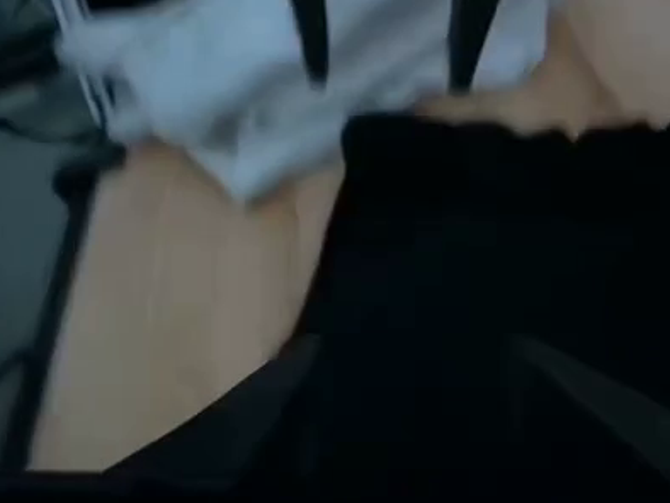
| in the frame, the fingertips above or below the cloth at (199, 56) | Below. |
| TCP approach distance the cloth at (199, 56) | 27.9 centimeters. |
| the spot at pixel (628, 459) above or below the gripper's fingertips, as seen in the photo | Below. |
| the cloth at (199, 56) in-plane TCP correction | Left: 11.3 centimeters, then up: 5.5 centimeters. |
